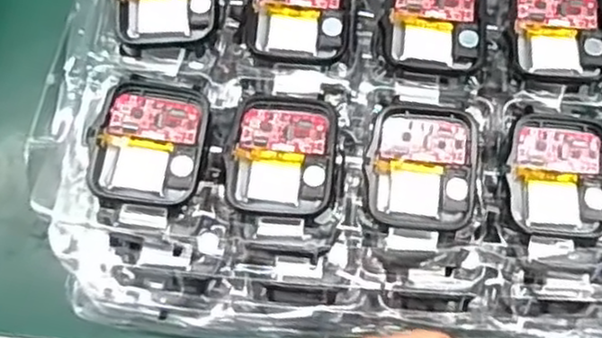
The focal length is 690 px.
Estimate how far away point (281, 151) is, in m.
0.242
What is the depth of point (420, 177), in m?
0.241
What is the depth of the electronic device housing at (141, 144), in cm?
24.3
